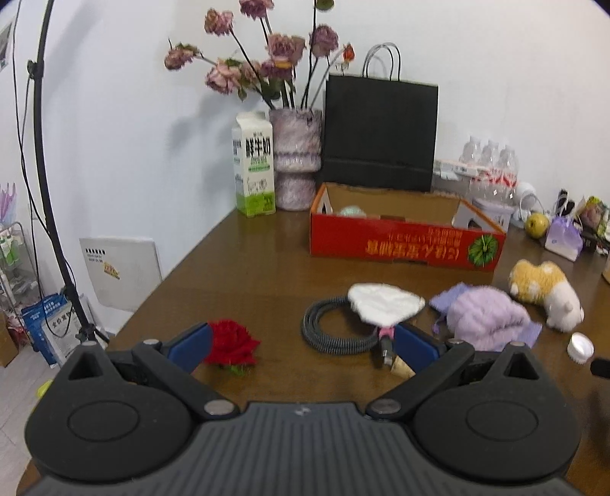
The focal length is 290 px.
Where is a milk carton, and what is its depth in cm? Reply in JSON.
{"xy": [253, 163], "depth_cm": 59.3}
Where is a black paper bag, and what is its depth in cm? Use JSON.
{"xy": [381, 133], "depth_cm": 58.3}
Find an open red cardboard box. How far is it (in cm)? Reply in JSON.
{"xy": [403, 240], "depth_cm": 42.0}
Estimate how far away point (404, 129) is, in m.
0.569
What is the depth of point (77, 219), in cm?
89.6
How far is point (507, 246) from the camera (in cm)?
52.1
